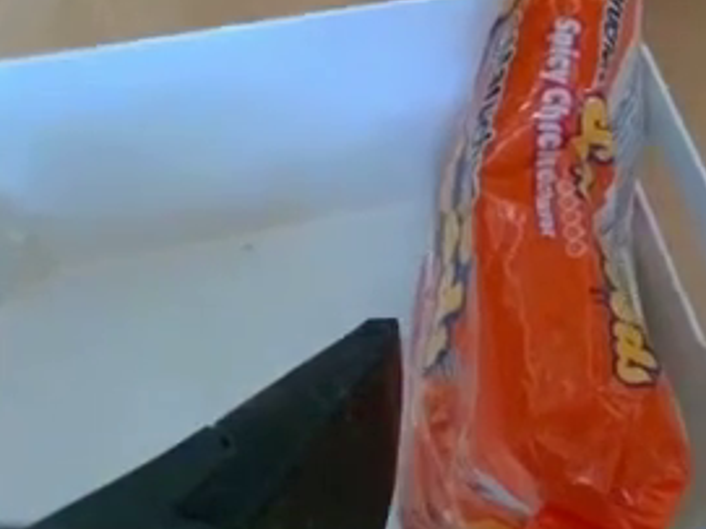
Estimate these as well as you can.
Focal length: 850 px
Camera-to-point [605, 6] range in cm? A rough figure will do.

16 cm

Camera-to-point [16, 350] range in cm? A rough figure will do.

26 cm

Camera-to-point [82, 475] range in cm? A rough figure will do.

24 cm

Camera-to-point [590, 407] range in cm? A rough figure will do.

13 cm

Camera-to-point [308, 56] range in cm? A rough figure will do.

21 cm

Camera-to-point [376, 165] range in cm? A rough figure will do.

25 cm

